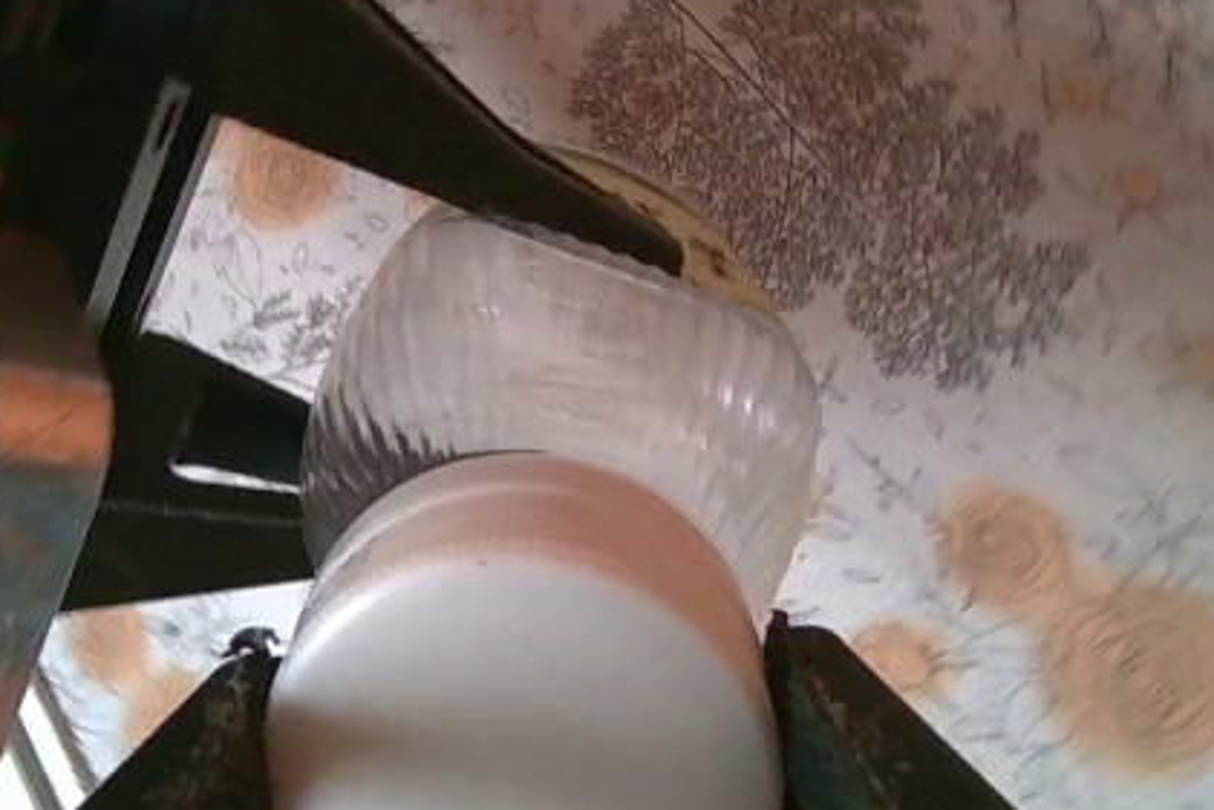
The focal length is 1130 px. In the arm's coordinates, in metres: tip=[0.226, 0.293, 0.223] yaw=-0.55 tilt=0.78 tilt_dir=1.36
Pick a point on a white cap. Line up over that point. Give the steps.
White cap: at (523, 762)
Going straight down, the gripper lands at: (515, 697)
Gap right in the picture ≈ 0.003 m
Gap up in the picture ≈ -0.004 m
Picture right, in the arm's axes = (cos(yaw), sin(yaw)) = (cos(-0.55), sin(-0.55)) = (0.853, -0.523)
Picture up, in the arm's axes = (-sin(yaw), cos(yaw)) = (0.523, 0.853)
Move = gap right × picture right + gap up × picture up = 0.003 × (0.853, -0.523) + (-0.004) × (0.523, 0.853) = (0.000, -0.005) m
New position = tip + move = (0.226, 0.293) + (0.000, -0.005) = (0.226, 0.288) m
Length of the move = √(0.000² + (-0.005)²) = 0.005 m
Already lined up (within 0.02 m)? 0.005 < 0.02, so yes
